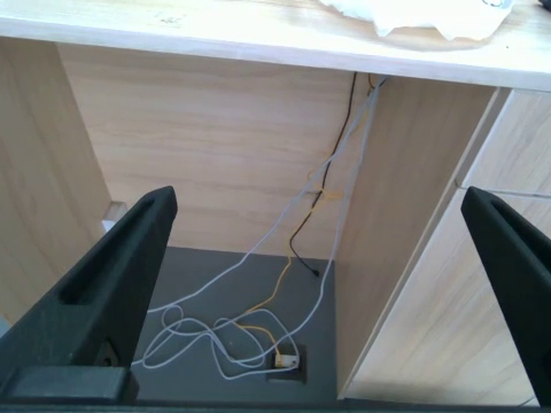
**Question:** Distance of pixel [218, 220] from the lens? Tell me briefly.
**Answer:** The depth of pixel [218, 220] is 123.3 cm.

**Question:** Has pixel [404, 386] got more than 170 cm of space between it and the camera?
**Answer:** No.

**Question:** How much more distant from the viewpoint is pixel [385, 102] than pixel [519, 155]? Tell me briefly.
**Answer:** From the camera, pixel [385, 102] is more distant than pixel [519, 155] by 39.7 cm.

